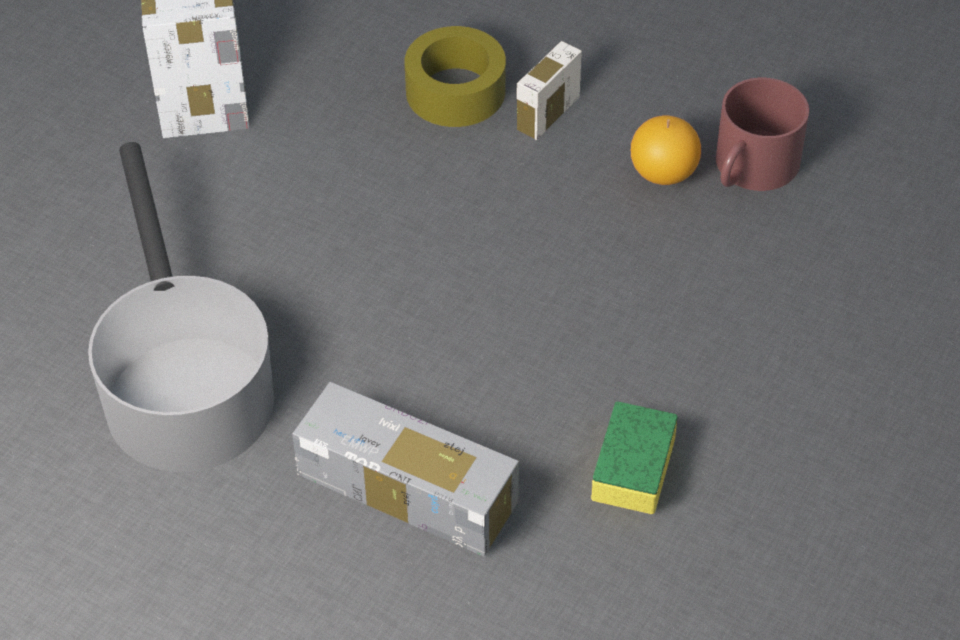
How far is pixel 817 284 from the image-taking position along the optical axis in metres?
2.06

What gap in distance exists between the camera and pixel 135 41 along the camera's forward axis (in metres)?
2.30

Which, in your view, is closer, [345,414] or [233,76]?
[345,414]

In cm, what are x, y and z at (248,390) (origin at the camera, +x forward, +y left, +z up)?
(186.9, 21.7, -6.6)

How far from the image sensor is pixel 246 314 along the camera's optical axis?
76.66 inches

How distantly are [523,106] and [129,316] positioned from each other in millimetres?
503

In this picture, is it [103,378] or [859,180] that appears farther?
[859,180]

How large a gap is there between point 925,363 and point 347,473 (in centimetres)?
59.3

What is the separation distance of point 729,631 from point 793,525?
0.13 metres

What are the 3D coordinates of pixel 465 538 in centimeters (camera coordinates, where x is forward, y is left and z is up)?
(184.1, 1.3, -20.2)

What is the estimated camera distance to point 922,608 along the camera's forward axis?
1811 millimetres

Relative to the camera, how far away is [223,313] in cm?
197.3

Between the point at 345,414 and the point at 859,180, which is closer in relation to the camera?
the point at 345,414

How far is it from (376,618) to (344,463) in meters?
0.15

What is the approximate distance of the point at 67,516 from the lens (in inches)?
74.06

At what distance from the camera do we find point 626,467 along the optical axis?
1.87 m

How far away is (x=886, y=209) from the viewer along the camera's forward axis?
2.12m
